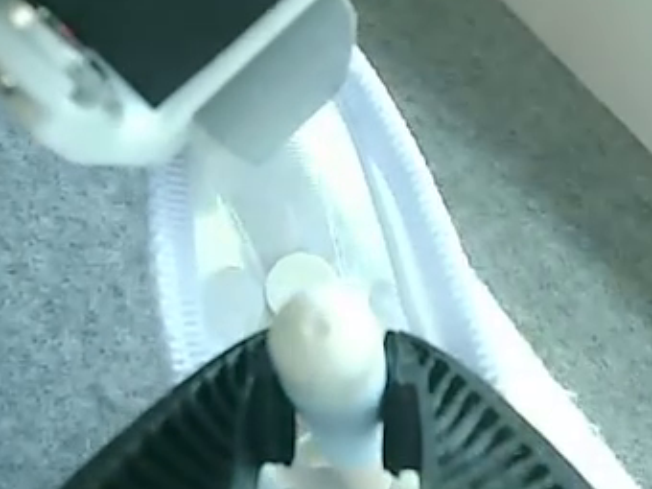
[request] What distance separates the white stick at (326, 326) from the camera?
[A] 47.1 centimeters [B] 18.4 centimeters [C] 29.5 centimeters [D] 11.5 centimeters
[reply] [D]
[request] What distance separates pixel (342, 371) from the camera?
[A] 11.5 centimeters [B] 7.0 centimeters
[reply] [A]
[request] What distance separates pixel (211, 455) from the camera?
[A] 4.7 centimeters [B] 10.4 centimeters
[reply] [B]
